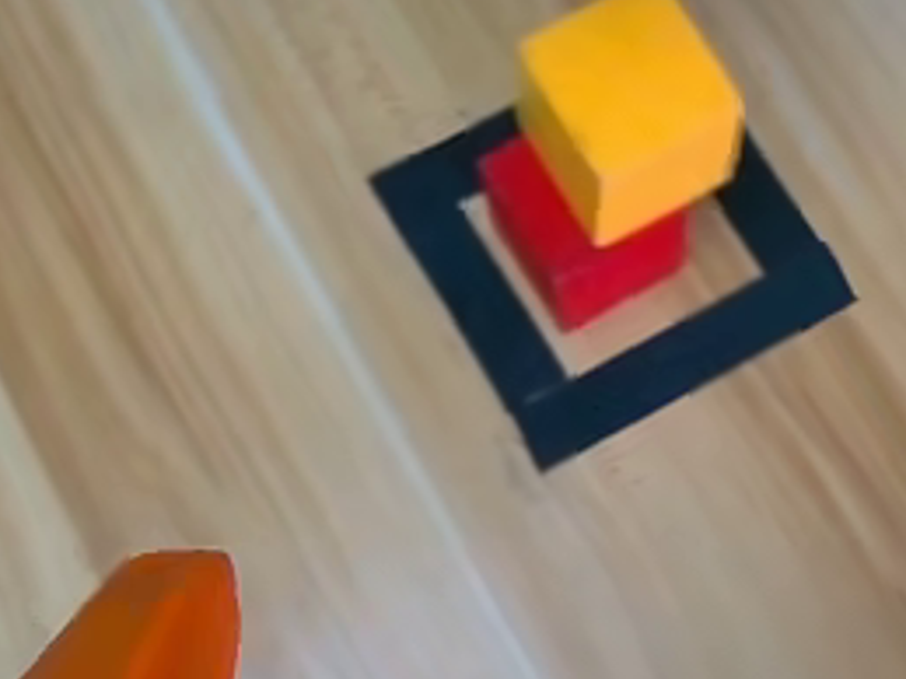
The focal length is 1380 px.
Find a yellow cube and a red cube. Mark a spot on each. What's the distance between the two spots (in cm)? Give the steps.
Yellow cube: at (627, 106), depth ≈ 31.2 cm
Red cube: at (582, 278), depth ≈ 35.8 cm
Offset in the image plane ≈ 3.3 cm
Depth offset = 35.8 − 31.2 = 4.6 cm
Straight-line distance = √(offset in the image plane² + depth offset²) = √(3.3² + 4.6²) = 5.7 cm
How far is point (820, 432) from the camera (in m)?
0.380
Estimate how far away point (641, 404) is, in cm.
38.2
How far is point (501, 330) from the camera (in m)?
0.387
